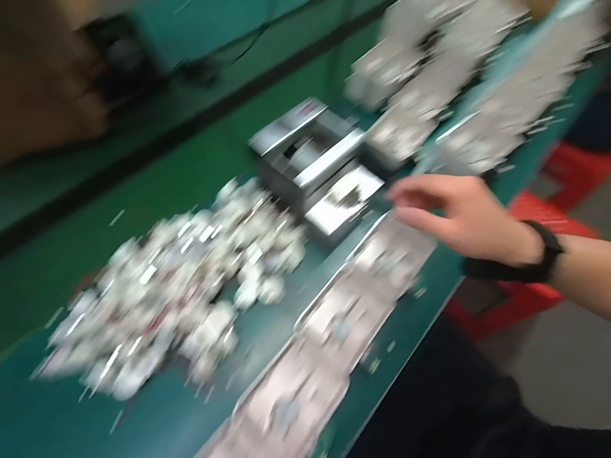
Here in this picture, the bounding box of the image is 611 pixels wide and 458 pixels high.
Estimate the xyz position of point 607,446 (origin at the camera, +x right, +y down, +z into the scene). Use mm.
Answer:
(279, 201, 245)

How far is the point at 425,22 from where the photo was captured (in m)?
0.536

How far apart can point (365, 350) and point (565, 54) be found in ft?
3.045

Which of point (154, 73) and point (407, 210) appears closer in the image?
point (407, 210)

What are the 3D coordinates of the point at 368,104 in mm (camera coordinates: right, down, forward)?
(150, -295, 626)

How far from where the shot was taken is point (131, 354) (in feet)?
1.196

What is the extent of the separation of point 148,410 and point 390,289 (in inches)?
20.68

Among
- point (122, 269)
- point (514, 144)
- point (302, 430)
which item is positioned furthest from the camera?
point (514, 144)

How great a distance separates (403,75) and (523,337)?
0.689 metres

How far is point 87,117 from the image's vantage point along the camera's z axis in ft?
1.957

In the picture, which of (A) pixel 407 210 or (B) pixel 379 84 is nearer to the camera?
(A) pixel 407 210

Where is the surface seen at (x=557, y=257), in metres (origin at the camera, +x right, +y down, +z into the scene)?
(0.253, 0.029, 0.266)

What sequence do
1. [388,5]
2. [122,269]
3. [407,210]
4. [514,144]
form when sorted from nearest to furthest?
[407,210], [122,269], [514,144], [388,5]

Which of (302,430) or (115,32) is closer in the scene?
(302,430)

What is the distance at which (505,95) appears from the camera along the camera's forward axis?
2.041 feet

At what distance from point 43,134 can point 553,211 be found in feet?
4.419

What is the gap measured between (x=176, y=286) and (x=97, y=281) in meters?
0.137

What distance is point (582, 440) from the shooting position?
0.253 metres

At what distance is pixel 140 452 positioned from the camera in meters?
0.501

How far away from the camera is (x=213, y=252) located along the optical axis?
41.8cm

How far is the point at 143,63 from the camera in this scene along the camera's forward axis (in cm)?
59.2

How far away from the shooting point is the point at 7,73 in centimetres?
50.3

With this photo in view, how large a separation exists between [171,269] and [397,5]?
0.692 m
